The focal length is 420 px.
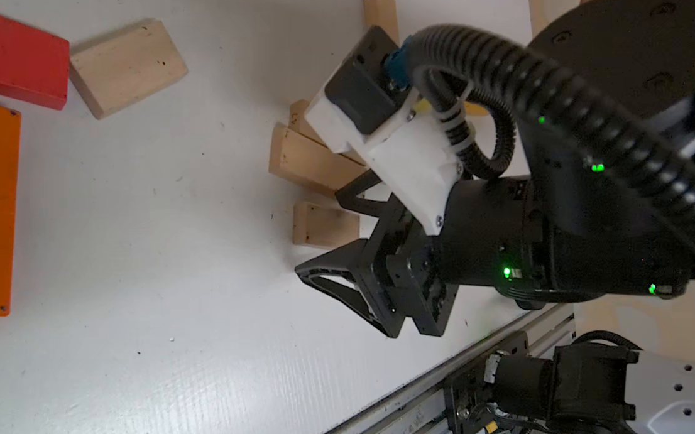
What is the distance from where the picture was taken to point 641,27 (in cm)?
15.4

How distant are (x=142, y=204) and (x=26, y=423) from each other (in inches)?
4.64

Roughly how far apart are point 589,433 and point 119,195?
0.448 metres

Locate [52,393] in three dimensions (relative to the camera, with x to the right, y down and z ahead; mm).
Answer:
(-145, 81, 186)

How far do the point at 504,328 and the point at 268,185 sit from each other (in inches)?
15.32

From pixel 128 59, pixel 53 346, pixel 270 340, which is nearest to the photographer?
pixel 53 346

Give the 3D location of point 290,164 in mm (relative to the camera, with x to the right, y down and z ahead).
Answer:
(-42, -33, 301)

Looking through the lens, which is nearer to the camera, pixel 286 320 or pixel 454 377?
pixel 286 320

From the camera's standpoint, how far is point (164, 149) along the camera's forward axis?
246 mm

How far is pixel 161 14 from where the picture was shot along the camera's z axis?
258mm

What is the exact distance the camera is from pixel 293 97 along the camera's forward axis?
326 millimetres

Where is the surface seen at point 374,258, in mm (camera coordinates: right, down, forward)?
(14, 23, 239)

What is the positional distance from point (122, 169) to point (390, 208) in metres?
0.153

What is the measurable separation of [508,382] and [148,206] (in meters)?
0.415

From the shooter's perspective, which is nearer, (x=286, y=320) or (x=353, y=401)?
(x=286, y=320)

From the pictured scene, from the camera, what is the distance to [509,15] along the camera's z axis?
641 mm

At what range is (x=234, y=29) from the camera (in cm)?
29.5

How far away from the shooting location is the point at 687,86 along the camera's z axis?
0.455ft

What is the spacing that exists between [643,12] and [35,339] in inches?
10.79

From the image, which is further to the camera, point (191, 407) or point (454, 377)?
point (454, 377)

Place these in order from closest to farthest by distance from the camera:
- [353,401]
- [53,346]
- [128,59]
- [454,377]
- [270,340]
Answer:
[53,346] < [128,59] < [270,340] < [353,401] < [454,377]

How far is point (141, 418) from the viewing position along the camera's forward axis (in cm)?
21.3

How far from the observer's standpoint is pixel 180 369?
0.765ft
